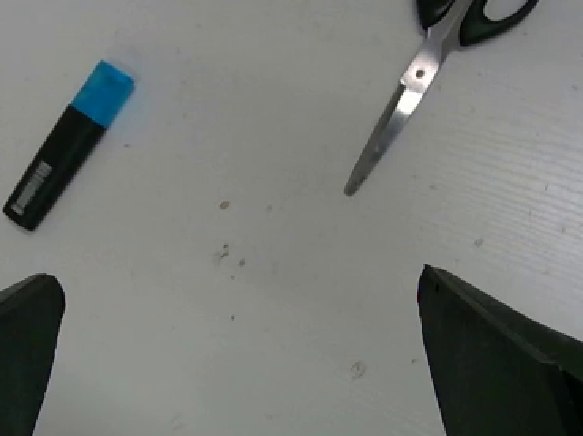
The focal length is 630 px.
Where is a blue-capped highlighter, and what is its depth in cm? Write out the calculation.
Position in the image: (94, 109)
Endpoints: (14, 220), (119, 72)
Size in pixels = √((119 - 14)² + (220 - 72)²) = 181 px
Real size ≈ 10.2 cm
Depth = focal length · real size / size in pixels = 630 · 10.2 / 181 = 35.5 cm
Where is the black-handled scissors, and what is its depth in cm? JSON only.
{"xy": [458, 10], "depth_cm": 32.1}
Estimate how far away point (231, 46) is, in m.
0.35
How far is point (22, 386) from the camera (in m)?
0.12
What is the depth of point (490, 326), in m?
0.10
